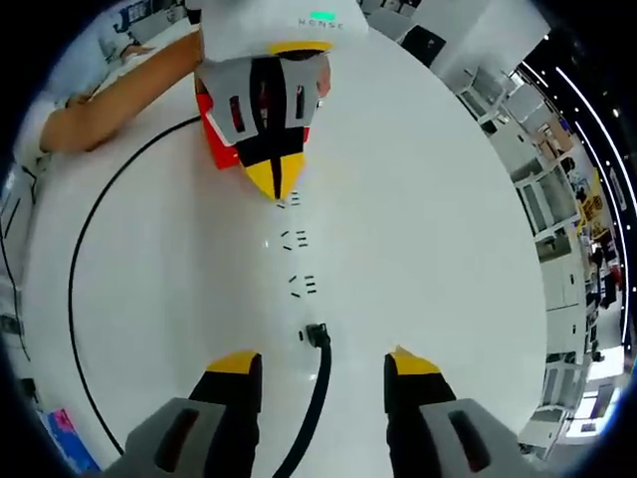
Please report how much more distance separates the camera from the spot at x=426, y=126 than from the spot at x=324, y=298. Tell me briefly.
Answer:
Something like 12.6 cm.
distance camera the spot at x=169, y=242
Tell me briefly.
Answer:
It's roughly 16.2 cm from the lens.
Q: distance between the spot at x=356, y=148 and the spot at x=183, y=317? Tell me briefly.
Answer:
They're about 26.4 cm apart.
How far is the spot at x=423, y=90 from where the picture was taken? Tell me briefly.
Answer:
Approximately 37.8 cm.
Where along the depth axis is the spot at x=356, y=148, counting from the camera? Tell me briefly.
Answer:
I'd say 24.0 cm.
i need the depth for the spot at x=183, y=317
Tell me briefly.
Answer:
About 14.8 cm from the camera.
